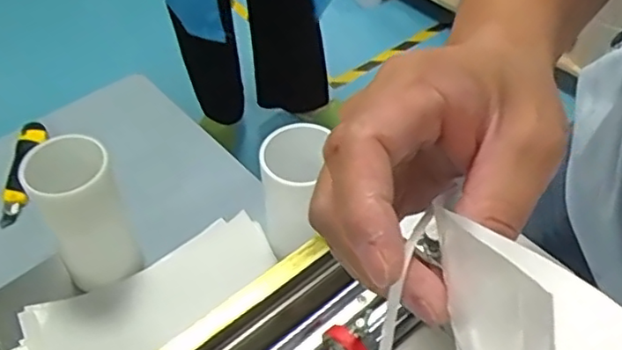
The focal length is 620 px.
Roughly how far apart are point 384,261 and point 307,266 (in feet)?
1.045

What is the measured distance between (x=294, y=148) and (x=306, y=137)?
0.017 metres

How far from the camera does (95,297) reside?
27.84 inches

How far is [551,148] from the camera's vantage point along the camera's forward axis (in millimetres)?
207

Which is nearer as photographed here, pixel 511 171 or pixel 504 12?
pixel 511 171

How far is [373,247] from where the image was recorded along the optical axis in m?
0.173

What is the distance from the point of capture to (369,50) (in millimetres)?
2090

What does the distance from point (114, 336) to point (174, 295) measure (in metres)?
0.080

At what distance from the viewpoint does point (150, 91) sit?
0.951 meters

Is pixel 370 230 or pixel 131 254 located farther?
pixel 131 254

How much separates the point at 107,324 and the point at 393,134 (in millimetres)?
590

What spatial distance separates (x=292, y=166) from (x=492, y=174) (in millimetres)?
464

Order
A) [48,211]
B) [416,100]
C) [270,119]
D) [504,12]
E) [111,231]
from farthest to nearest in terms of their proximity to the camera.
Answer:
[270,119], [111,231], [48,211], [504,12], [416,100]

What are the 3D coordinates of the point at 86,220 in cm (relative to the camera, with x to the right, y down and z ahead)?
(-23.4, 4.7, 64.9)

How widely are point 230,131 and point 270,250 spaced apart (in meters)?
0.911

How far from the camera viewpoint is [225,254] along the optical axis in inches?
29.55

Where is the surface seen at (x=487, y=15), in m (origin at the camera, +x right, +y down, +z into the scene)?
(0.078, -0.070, 0.273)

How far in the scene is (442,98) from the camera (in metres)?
0.200

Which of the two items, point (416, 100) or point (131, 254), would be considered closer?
point (416, 100)

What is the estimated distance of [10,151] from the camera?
0.852 metres

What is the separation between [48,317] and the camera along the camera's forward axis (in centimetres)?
66.9

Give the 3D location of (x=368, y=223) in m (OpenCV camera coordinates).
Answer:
(0.016, 0.014, 0.174)

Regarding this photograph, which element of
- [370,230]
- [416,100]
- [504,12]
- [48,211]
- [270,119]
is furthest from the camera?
[270,119]
